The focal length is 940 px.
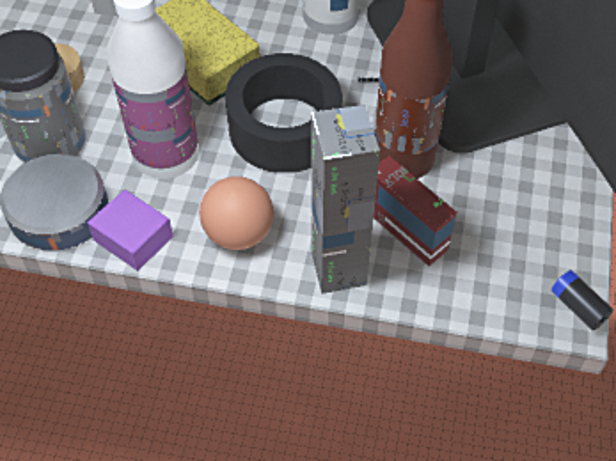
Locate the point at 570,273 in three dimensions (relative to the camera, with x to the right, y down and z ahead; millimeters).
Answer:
(226, 38, 789)

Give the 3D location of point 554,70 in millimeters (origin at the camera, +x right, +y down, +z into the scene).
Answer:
(215, -140, 799)

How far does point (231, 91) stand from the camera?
872mm

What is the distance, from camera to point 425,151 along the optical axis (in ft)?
2.767

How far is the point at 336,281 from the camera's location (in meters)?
0.795

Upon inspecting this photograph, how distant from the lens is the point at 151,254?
2.707ft

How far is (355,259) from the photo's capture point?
2.533 ft

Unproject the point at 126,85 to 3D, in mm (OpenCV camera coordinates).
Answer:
(-145, -117, 776)

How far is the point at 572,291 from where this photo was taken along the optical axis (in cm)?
78.1

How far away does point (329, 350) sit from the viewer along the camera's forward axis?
1.664m

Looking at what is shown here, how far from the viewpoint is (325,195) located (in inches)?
27.05

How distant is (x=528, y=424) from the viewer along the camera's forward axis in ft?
5.192
